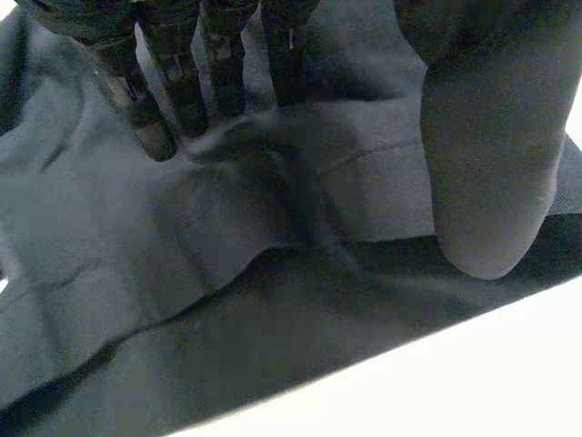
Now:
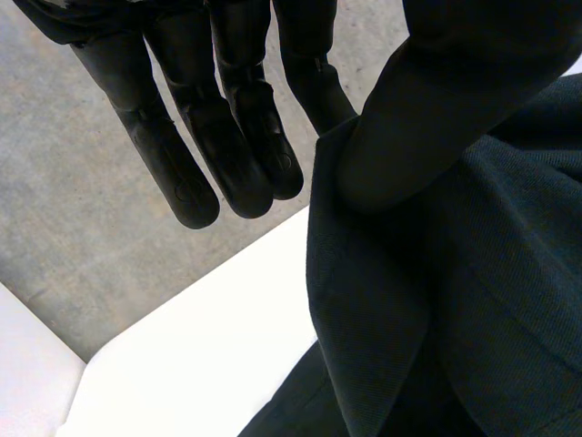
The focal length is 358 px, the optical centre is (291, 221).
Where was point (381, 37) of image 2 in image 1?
out of view
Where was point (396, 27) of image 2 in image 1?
out of view
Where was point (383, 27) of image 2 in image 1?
out of view
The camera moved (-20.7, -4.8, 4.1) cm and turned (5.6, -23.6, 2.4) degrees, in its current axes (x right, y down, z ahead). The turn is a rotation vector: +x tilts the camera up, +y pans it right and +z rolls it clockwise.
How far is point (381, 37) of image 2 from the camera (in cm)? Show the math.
Same point in image 1: out of view, so can't triangulate
Estimated depth: about 68.3 cm
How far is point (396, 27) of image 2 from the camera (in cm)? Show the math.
Same point in image 1: out of view, so can't triangulate
Estimated depth: about 68.6 cm
